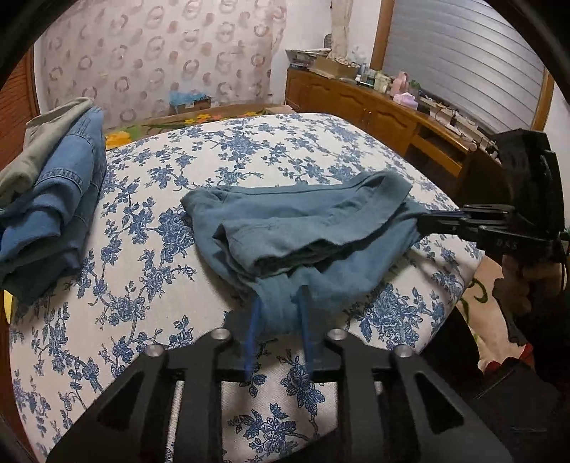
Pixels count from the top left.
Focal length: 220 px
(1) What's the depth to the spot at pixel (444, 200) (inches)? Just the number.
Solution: 11.6
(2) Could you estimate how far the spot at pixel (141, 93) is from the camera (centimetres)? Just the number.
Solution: 127.3
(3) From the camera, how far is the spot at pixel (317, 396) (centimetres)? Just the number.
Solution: 11.7
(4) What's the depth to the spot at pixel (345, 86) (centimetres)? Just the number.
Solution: 131.6
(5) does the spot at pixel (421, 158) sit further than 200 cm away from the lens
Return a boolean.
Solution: False
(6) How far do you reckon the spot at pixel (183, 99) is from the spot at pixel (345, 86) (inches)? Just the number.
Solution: 51.7
